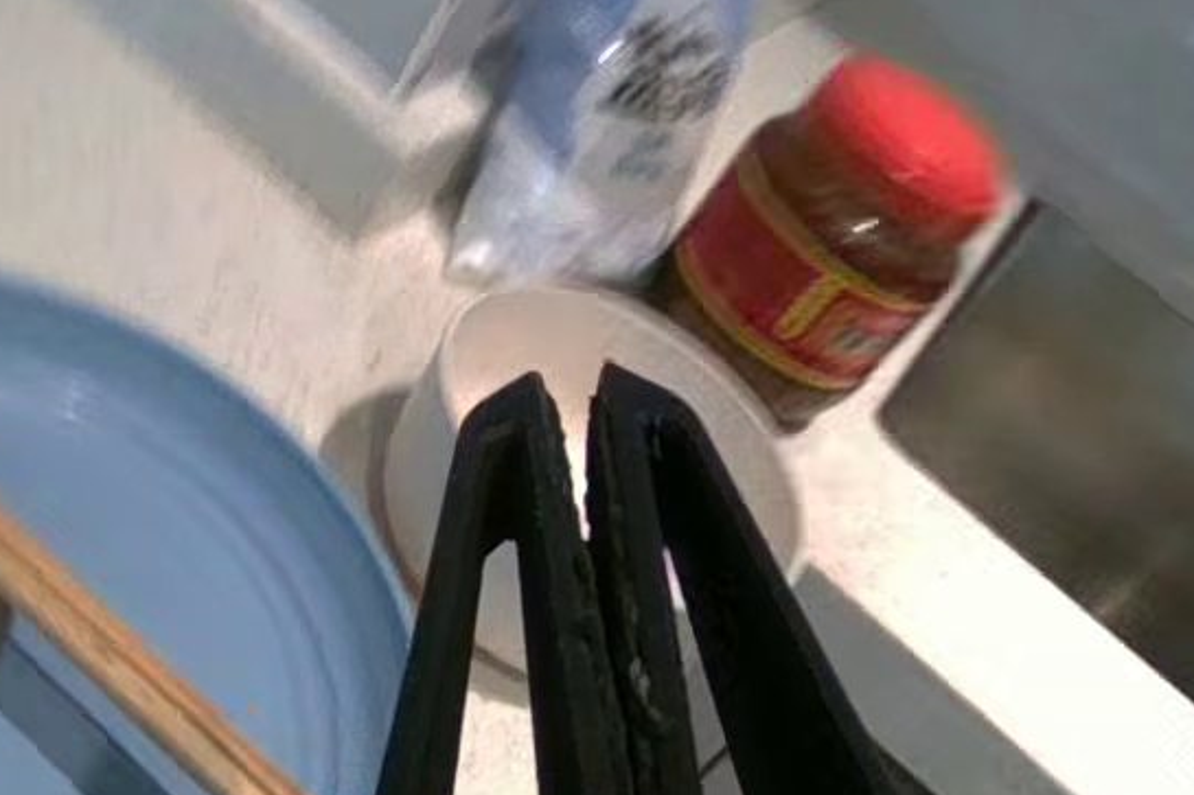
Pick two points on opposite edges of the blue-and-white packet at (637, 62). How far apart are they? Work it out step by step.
True size ≈ 8.0 cm
Opposite edges: (514, 25), (732, 91)
Apparent size = sqrt((732 - 514)^2 + (91 - 25)^2) = 228 px
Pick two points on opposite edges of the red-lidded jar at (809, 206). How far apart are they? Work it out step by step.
True size ≈ 8.4 cm
Opposite edges: (743, 146), (928, 315)
Apparent size = sqrt((928 - 743)^2 + (315 - 146)^2) = 251 px
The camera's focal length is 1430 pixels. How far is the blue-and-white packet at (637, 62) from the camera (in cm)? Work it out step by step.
Depth = focal length * true size / apparent size = 1430 * 8.0 / 228 = 50.2 cm
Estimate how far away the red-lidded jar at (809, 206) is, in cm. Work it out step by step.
Depth = focal length * true size / apparent size = 1430 * 8.4 / 251 = 47.9 cm
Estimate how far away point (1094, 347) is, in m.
0.900
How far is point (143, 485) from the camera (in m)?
0.335
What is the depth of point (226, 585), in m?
0.332
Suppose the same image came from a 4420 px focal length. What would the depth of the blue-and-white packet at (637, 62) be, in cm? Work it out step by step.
Depth = focal length * true size / apparent size = 4420 * 8.0 / 228 = 155.1 cm
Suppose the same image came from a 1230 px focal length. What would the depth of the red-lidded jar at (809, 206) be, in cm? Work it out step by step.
Depth = focal length * true size / apparent size = 1230 * 8.4 / 251 = 41.2 cm
